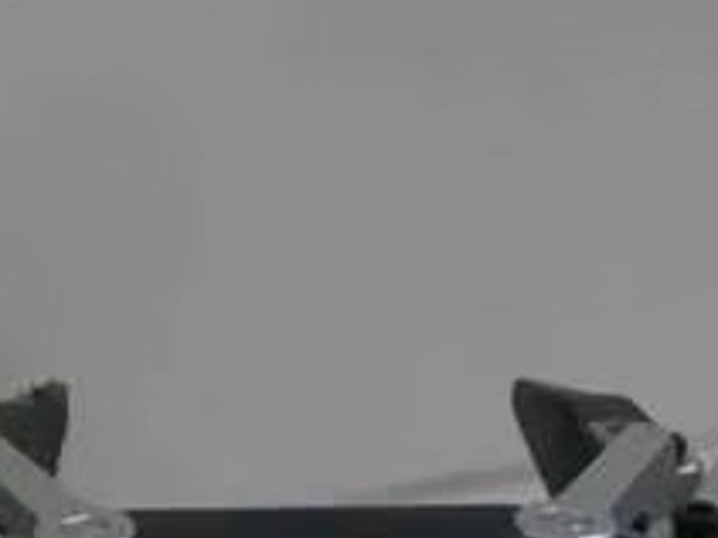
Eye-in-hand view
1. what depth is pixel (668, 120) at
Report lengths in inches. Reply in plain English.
The camera is separated from pixel (668, 120) by 24.9 in.
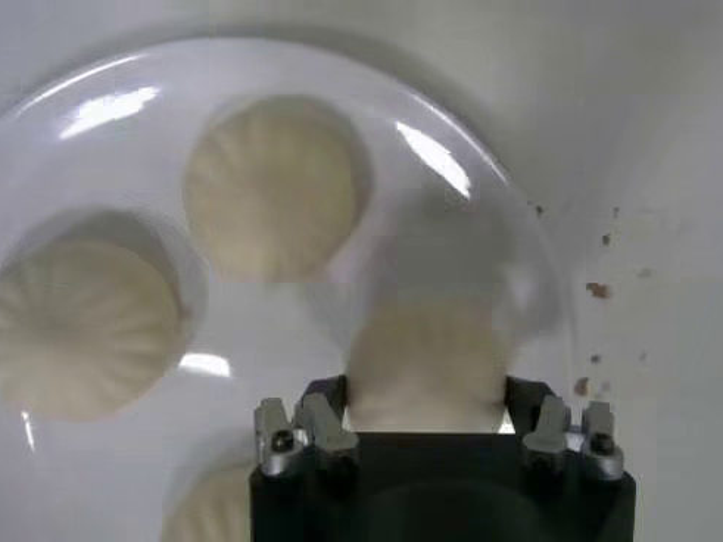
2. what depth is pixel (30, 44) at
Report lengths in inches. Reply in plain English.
The camera is separated from pixel (30, 44) by 9.7 in.
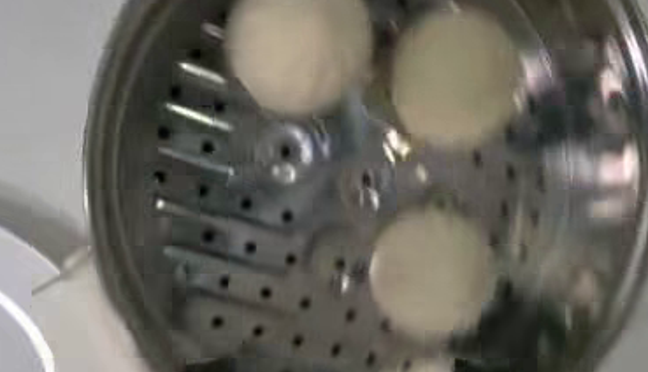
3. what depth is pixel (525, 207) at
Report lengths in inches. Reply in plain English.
The camera is separated from pixel (525, 207) by 14.3 in.
